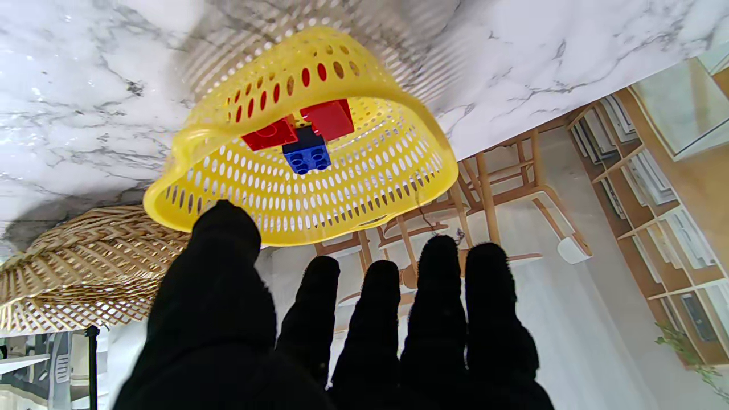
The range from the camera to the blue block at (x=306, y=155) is 230 millimetres.
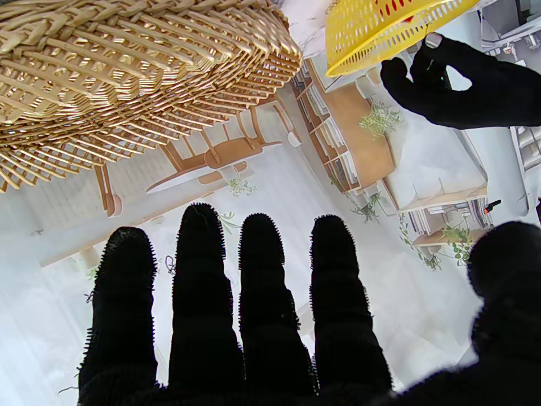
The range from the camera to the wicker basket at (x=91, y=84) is 172 millimetres.
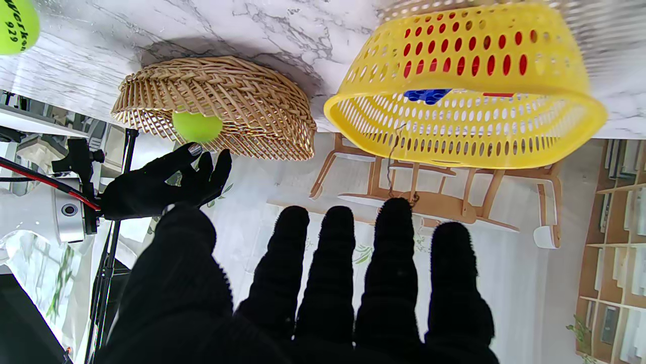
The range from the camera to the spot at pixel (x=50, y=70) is 454 millimetres.
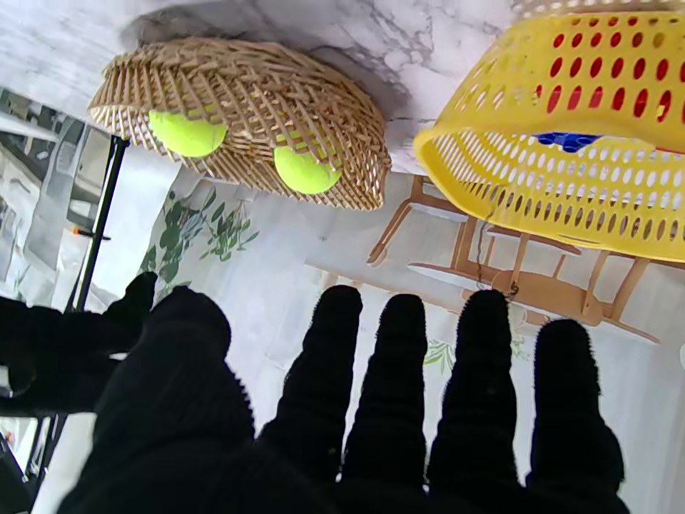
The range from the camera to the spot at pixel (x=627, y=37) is 138 millimetres.
